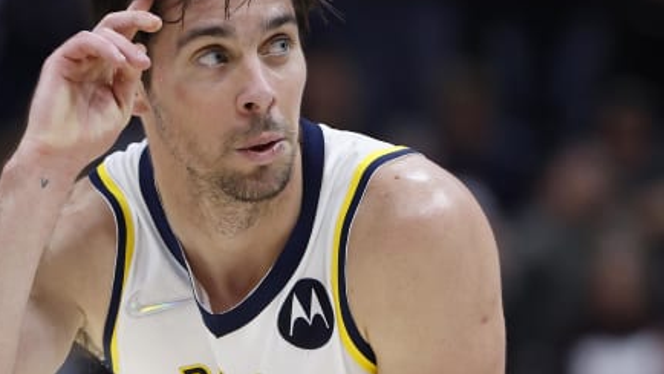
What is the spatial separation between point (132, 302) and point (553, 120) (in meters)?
14.5

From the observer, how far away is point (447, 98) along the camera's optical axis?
23809 millimetres

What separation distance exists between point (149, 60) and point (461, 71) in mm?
14297

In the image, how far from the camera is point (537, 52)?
2506 cm

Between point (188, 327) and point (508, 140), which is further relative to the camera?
point (508, 140)

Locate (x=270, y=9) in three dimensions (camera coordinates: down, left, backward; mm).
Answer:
(-514, 180, -10078)

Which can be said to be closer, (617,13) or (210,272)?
(210,272)

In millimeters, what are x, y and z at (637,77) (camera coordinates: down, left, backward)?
(-764, -2130, -24264)

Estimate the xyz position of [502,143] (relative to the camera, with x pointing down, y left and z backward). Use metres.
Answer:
(-0.30, -1.19, -24.21)

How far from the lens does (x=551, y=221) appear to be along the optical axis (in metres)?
22.5

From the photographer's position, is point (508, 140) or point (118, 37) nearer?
point (118, 37)

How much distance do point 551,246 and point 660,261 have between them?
0.73m

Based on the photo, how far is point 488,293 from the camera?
9.75 meters

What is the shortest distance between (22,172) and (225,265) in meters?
0.98

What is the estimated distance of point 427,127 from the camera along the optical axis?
24.1 m

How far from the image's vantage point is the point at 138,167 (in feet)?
36.6

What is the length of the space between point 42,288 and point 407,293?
160 centimetres

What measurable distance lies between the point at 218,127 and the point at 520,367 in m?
11.4

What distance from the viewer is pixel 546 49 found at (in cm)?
2505

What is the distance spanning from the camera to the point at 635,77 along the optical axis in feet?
79.6

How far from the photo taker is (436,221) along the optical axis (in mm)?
9721
